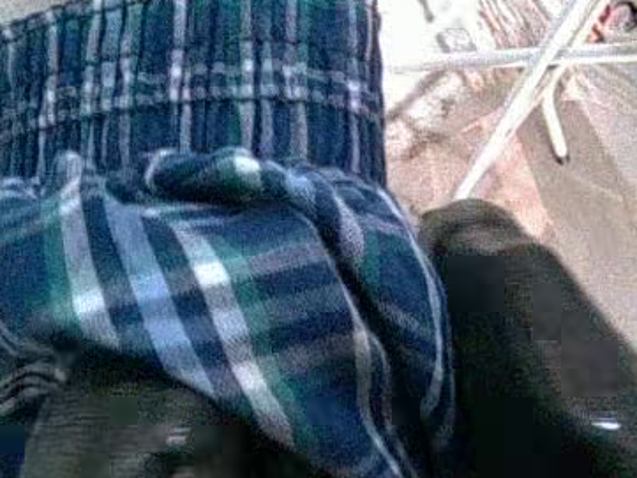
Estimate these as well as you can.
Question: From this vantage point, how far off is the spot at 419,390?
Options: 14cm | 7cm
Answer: 7cm

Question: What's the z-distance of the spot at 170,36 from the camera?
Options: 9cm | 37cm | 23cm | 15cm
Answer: 9cm

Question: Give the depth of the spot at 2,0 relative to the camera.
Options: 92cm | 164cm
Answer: 92cm

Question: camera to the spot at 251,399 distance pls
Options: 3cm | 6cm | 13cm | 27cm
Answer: 6cm

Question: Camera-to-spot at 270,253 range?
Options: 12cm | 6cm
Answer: 6cm

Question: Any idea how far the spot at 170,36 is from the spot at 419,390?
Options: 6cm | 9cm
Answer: 6cm

